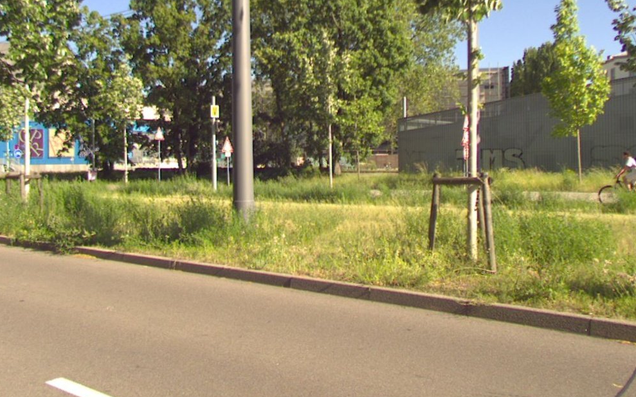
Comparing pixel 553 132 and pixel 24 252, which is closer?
pixel 24 252

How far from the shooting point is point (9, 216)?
1117 centimetres

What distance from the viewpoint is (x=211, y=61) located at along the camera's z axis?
52768 mm

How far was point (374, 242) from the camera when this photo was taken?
385 inches

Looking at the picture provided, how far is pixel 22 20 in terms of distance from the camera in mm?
12278

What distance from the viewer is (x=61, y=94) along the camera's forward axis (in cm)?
5012

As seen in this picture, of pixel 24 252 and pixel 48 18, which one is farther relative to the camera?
pixel 48 18

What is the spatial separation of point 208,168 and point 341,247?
44219 millimetres

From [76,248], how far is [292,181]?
545 inches

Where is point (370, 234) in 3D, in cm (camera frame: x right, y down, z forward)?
(84, 57, 1081)

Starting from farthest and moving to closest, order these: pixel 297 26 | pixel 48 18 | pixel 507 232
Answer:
1. pixel 297 26
2. pixel 48 18
3. pixel 507 232

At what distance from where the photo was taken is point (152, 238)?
9177 mm

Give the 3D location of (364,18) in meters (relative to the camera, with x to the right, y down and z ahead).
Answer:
(3.03, -11.41, 41.55)

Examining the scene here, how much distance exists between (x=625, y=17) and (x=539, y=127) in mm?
21947

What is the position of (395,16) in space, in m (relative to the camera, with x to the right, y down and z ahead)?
(5.89, -13.59, 48.87)

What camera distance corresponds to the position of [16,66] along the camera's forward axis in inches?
510

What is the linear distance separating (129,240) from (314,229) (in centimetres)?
309

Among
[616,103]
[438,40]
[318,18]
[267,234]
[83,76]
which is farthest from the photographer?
[438,40]

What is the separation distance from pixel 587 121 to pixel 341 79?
14.6 meters

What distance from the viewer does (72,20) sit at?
12896 millimetres

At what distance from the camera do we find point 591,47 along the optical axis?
30.0m

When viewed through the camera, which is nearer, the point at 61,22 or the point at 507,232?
the point at 507,232

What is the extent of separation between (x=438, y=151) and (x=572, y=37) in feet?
43.7
